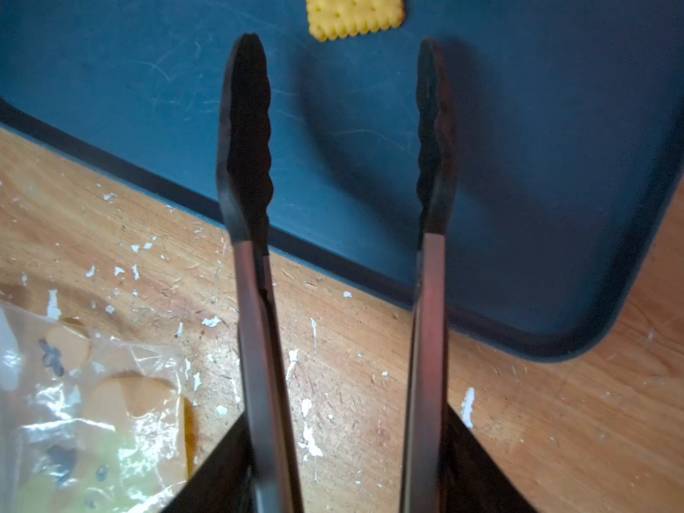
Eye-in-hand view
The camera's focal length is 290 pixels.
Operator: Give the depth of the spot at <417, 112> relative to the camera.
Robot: around 15.0cm
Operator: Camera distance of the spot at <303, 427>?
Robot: around 17.3cm
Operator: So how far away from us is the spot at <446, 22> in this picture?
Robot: around 14.6cm
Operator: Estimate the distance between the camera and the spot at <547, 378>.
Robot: around 15.8cm
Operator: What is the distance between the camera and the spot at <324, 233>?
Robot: around 16.0cm
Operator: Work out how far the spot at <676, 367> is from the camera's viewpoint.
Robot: around 15.1cm
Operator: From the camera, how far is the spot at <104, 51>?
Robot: around 16.5cm
